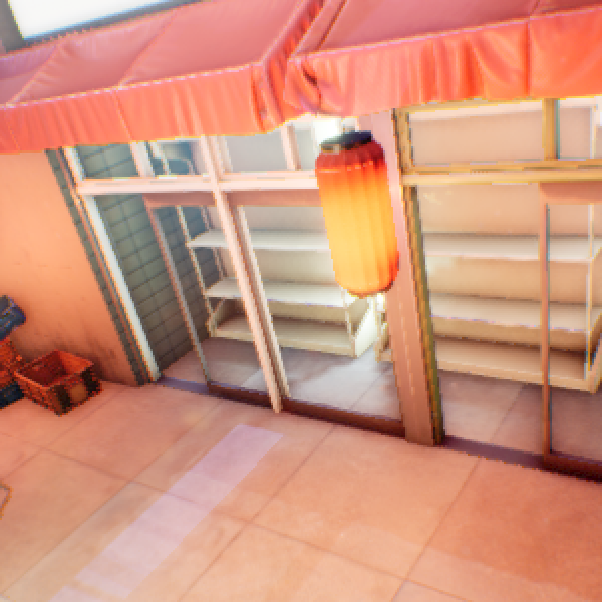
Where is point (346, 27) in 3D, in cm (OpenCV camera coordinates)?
(25, -145, 368)

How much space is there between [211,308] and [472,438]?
4303 millimetres

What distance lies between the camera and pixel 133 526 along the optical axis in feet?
18.2

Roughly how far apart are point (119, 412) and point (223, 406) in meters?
1.33

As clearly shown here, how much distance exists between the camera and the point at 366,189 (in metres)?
3.98

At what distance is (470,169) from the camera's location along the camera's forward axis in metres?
4.48

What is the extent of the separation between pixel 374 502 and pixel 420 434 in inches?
32.9

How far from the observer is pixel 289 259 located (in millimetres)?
8100

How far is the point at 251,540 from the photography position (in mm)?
5093

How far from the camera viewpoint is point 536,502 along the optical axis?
15.9 feet

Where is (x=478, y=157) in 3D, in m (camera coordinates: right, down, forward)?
(1.66, -1.29, 6.19)

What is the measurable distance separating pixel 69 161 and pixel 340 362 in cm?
362

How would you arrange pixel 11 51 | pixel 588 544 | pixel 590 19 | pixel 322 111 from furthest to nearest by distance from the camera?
pixel 11 51, pixel 588 544, pixel 322 111, pixel 590 19

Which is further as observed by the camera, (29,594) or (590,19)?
(29,594)

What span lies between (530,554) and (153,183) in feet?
15.2

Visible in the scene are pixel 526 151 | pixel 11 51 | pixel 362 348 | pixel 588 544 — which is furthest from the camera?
pixel 362 348

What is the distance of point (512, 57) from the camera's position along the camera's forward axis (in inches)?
115

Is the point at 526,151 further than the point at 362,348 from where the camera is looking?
No

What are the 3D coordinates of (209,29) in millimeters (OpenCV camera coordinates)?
(-603, -1759, 4503)

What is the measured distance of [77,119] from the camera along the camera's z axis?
15.5 ft

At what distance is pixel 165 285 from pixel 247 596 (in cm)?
445

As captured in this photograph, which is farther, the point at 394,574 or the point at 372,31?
the point at 394,574

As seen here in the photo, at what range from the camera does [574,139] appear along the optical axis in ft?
18.5
